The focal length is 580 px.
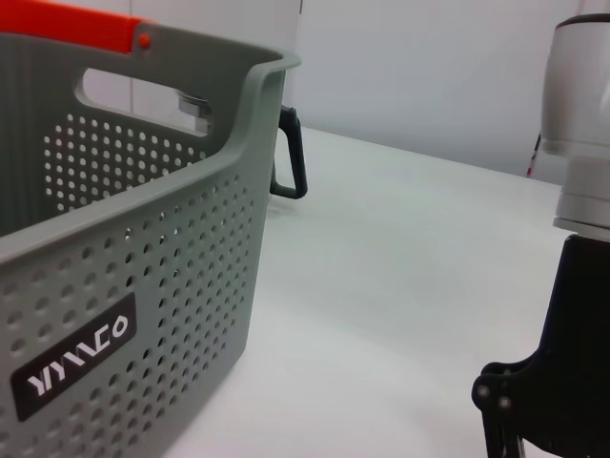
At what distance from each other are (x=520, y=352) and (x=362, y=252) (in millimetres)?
173

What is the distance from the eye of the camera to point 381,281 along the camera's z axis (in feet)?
1.656

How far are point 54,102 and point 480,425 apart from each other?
0.355 metres

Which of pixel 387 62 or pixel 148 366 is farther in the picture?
pixel 387 62

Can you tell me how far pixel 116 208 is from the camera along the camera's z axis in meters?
0.198

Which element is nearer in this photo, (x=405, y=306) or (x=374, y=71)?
(x=405, y=306)

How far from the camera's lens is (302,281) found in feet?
1.594

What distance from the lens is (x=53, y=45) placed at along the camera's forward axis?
398 mm

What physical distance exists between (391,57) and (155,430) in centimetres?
74.3

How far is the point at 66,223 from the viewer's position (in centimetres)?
18.3

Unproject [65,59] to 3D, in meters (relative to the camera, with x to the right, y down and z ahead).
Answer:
(-0.158, -0.118, 0.399)

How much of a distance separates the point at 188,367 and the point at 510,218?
49.9cm

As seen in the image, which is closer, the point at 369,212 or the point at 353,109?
the point at 369,212

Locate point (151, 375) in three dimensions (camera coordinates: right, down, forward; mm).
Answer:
(-66, 64, 261)

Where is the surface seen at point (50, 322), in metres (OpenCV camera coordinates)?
(-0.081, 0.030, 0.191)

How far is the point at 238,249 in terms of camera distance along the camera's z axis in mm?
314

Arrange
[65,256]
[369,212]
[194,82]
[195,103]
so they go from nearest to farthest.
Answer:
[65,256]
[194,82]
[195,103]
[369,212]

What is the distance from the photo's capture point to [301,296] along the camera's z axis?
0.465m

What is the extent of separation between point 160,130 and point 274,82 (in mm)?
136

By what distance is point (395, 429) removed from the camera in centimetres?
34.1

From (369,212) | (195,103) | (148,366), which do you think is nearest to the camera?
(148,366)

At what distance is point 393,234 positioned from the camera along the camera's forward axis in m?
0.601

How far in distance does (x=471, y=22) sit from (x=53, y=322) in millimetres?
799
